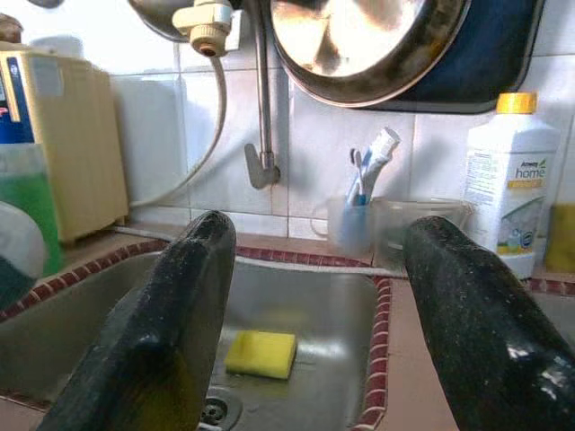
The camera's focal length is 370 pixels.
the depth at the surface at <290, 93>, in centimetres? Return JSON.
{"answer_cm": 56.9}

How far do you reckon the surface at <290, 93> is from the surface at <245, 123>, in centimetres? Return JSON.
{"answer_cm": 9.0}

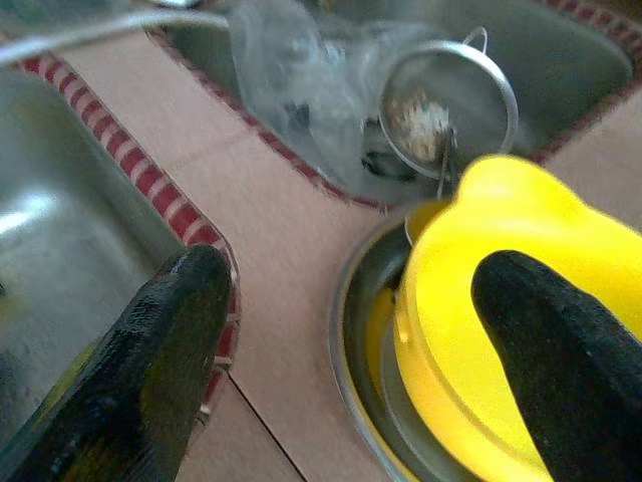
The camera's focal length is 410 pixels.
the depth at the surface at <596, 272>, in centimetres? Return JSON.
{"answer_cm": 16.5}

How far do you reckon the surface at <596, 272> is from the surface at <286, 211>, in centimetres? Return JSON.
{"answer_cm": 15.2}

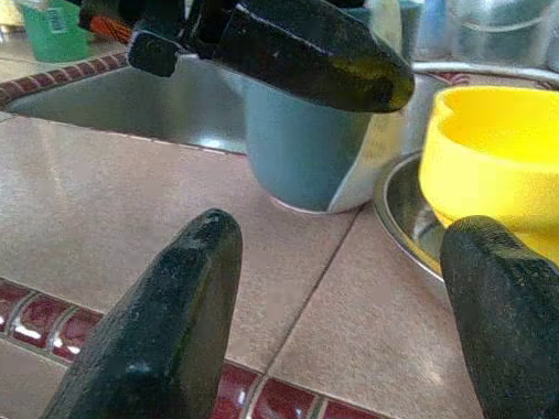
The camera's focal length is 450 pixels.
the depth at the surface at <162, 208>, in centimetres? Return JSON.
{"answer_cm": 24.1}

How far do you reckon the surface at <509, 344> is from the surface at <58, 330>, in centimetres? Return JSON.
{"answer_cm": 15.8}

